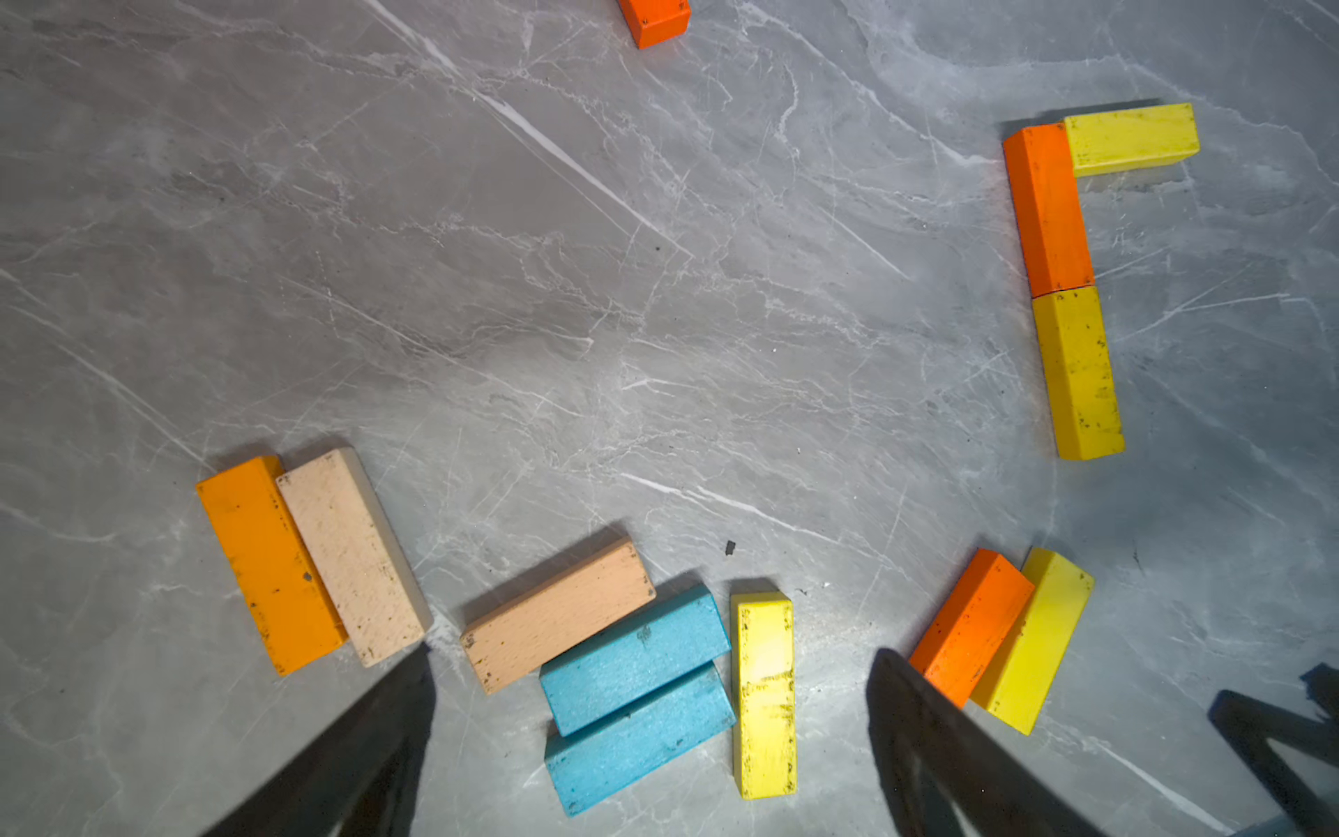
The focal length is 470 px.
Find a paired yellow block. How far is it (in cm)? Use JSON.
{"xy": [764, 612], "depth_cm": 23.4}
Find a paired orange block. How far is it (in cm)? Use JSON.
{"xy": [987, 600], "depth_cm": 25.3}
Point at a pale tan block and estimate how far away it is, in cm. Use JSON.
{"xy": [328, 492], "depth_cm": 20.9}
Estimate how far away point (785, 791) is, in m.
0.232
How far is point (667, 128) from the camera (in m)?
0.252
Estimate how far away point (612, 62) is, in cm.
24.9
